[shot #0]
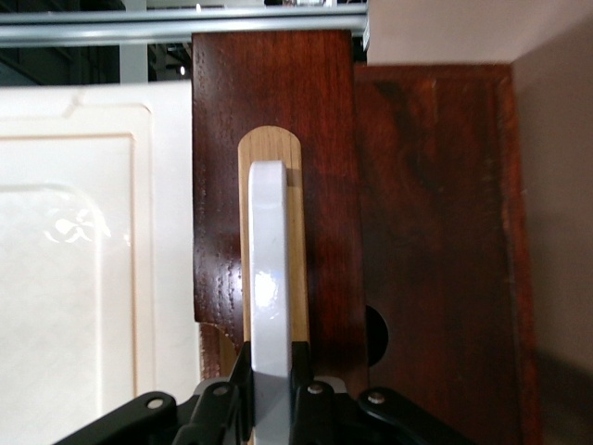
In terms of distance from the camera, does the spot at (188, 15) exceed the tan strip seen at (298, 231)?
yes

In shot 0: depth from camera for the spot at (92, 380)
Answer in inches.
Seen from the camera, the spot at (92, 380) lies at a depth of 8.7 inches.

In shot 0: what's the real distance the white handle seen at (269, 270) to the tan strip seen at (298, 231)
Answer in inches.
The distance of the white handle seen at (269, 270) from the tan strip seen at (298, 231) is about 1.0 inches.

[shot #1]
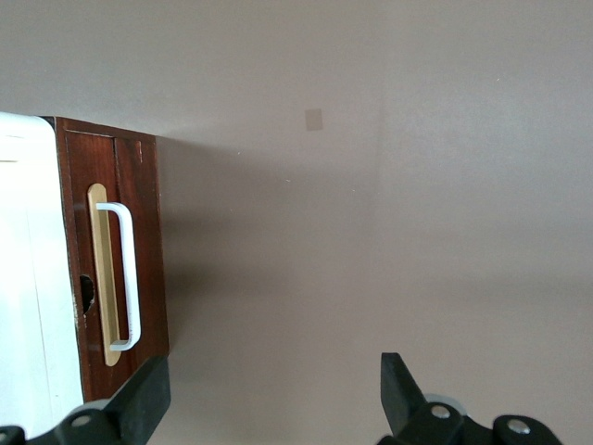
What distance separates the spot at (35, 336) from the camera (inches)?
In camera coordinates, the spot at (35, 336) has a depth of 11.8 inches.

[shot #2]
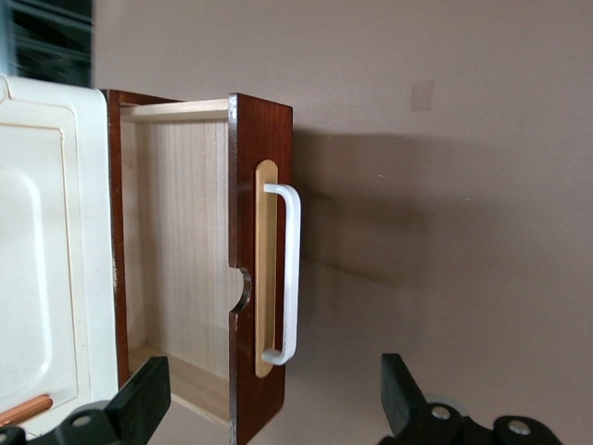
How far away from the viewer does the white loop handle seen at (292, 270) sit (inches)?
The range from the camera to the white loop handle seen at (292, 270) is 12.5 inches.

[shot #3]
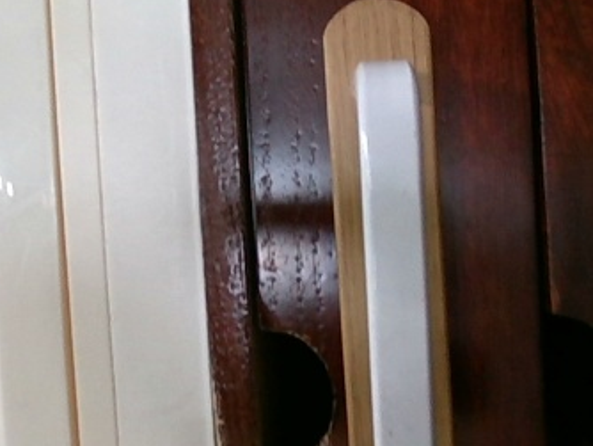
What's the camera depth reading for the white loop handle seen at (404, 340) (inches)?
The z-distance from the camera to the white loop handle seen at (404, 340) is 6.2 inches.

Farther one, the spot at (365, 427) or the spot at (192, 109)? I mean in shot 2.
Ranking the spot at (365, 427) and the spot at (192, 109) by depth, the farther comes out as the spot at (365, 427).

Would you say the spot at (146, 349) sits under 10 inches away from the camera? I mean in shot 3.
yes

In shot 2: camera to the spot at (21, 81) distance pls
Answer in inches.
Relative to the camera, the spot at (21, 81) sits at a depth of 11.6 inches.

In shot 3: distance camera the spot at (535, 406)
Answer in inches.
The spot at (535, 406) appears at a camera distance of 7.2 inches.

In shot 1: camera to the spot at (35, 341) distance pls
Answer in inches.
The spot at (35, 341) lies at roughly 11.8 inches from the camera.

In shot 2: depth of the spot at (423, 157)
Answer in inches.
Relative to the camera, the spot at (423, 157) sits at a depth of 14.5 inches.

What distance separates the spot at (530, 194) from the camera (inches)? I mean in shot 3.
The distance between the camera and the spot at (530, 194) comes out to 7.2 inches.

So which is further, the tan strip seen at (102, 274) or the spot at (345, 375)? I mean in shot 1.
Between the spot at (345, 375) and the tan strip seen at (102, 274), the one that lies farther from the camera is the spot at (345, 375).

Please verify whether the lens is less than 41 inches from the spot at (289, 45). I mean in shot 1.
yes

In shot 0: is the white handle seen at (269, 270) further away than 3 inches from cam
yes

